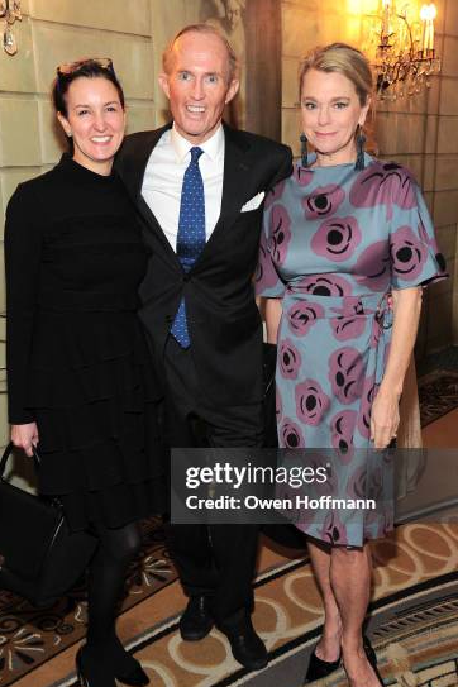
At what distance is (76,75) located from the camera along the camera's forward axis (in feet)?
7.08

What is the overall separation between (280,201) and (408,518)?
2.10 metres

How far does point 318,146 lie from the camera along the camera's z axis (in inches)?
85.9

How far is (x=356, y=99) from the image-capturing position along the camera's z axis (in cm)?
215

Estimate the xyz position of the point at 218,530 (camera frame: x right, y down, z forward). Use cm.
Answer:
(-4, 66, 253)

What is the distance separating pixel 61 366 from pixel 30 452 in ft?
0.99

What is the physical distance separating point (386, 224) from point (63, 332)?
1.00 metres

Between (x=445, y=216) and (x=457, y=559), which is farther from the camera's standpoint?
(x=445, y=216)

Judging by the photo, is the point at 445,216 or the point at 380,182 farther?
the point at 445,216

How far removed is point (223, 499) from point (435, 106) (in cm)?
478

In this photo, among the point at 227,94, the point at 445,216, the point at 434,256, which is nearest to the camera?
the point at 434,256

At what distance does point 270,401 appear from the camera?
252 cm

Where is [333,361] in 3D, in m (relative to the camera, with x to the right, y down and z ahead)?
(0.32, 0.05, 2.20)

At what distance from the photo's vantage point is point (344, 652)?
2.38 m

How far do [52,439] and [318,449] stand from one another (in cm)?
83

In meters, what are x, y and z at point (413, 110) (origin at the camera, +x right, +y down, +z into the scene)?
(1.50, -1.90, 5.90)

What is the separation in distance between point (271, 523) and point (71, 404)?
0.95 m

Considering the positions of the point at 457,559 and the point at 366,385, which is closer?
the point at 366,385

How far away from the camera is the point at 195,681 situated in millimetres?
2533

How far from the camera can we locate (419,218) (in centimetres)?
208

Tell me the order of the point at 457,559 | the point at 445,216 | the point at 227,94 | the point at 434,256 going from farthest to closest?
the point at 445,216
the point at 457,559
the point at 227,94
the point at 434,256

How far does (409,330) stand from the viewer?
83.4 inches

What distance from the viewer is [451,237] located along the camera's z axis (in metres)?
6.81
